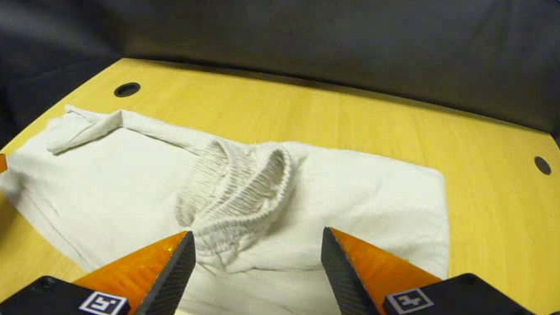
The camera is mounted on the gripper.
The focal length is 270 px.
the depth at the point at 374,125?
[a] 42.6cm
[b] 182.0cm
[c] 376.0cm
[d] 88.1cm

[a] 42.6cm

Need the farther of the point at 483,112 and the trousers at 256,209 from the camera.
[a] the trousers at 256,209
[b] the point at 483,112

[b] the point at 483,112

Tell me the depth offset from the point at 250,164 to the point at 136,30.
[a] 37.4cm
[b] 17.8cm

[b] 17.8cm

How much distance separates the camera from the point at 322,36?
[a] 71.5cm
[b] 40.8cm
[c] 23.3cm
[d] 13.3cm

[b] 40.8cm

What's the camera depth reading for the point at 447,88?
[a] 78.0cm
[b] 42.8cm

[b] 42.8cm

